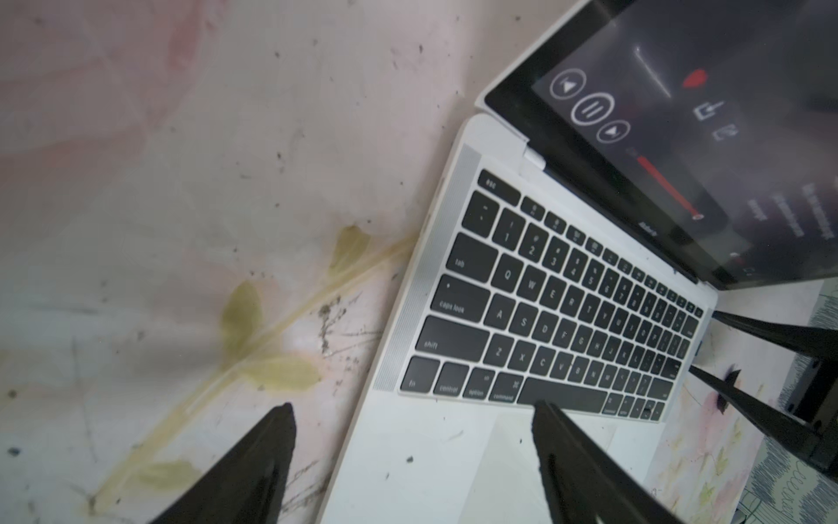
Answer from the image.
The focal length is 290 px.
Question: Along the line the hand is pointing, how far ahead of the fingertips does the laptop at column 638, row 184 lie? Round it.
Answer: I'd say 0.09 m.

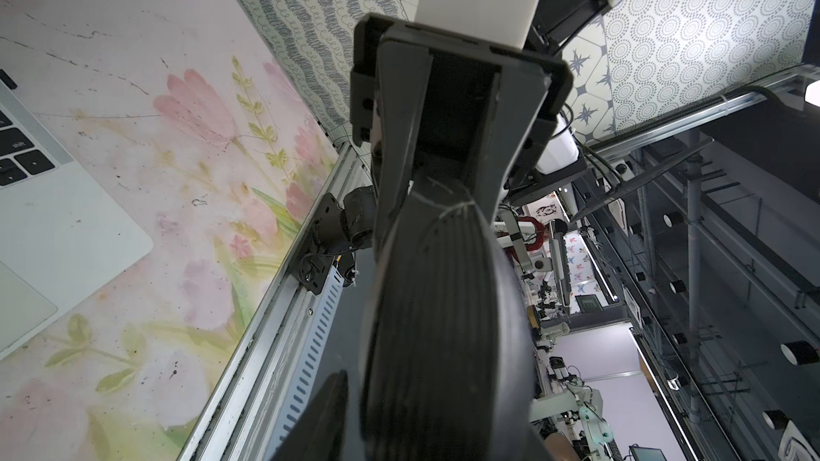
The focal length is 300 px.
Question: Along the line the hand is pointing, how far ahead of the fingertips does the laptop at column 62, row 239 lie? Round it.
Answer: I'd say 0.15 m.

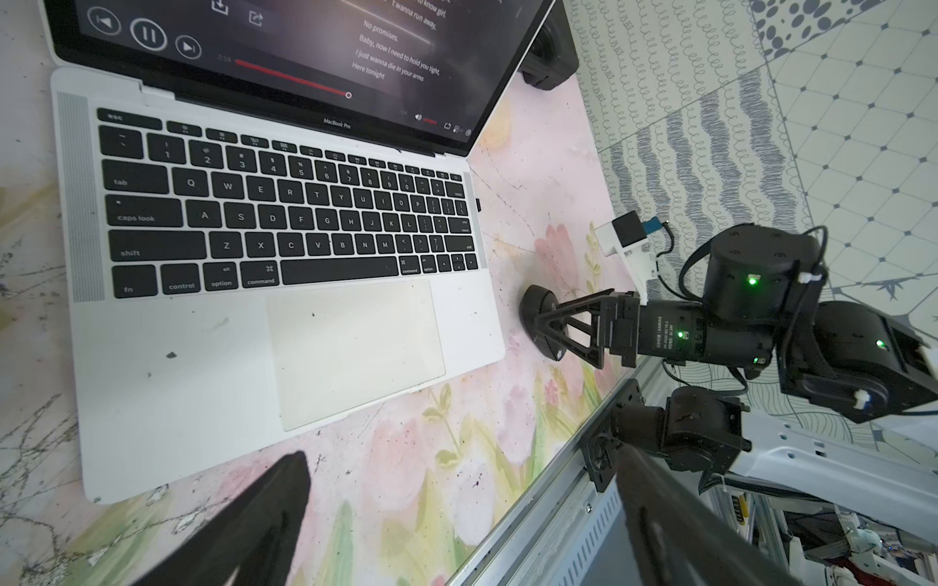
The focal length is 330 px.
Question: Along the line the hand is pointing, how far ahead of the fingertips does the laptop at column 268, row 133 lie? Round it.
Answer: I'd say 0.20 m.

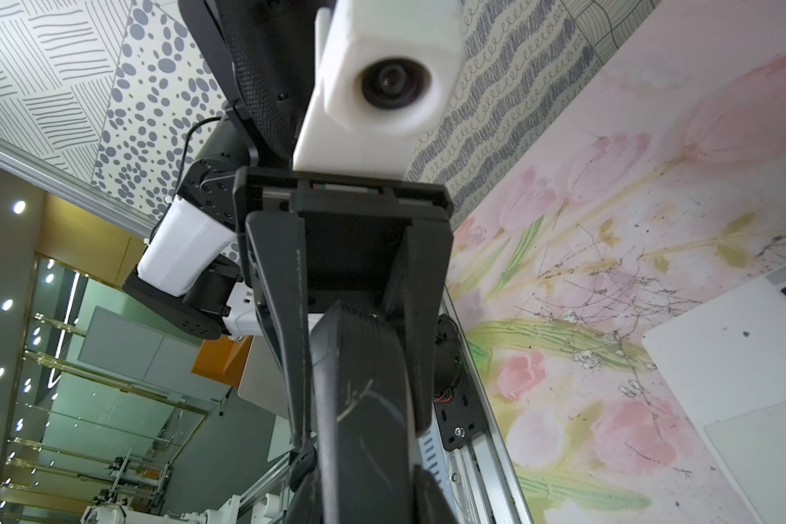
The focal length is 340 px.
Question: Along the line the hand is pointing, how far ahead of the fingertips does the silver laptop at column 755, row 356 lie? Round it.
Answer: I'd say 0.15 m.

